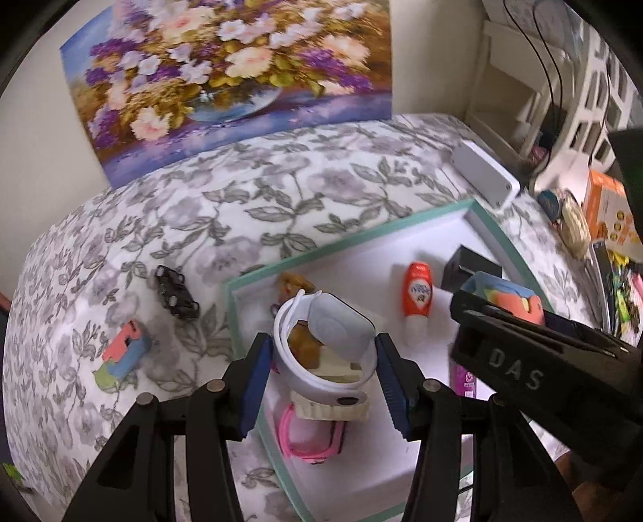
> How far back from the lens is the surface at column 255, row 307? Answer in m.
0.225
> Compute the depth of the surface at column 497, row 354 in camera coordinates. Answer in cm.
6.3
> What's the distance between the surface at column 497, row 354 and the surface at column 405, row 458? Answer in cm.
15.3
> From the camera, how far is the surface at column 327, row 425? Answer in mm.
173
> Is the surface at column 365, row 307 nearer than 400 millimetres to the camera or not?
yes
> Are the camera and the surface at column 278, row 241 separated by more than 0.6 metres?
no
